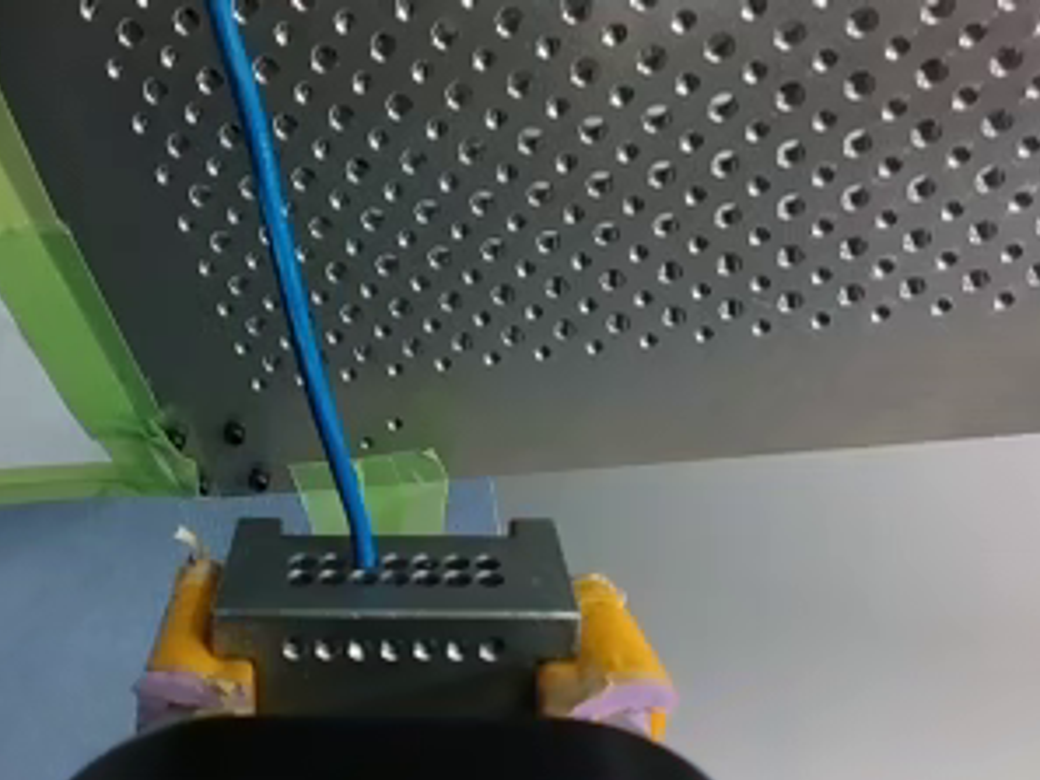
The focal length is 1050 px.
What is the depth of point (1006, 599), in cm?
55.7
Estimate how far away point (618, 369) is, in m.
0.41
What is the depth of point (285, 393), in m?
0.44
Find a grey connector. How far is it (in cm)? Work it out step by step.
Pixel: (390, 589)
Edges: (215, 617), (579, 617)
Span in the image = 579 - 215 = 364 px
True span ≈ 4.0 cm
Depth = focal length · true span / span in the image = 1050 · 4.0 / 364 = 11.5 cm
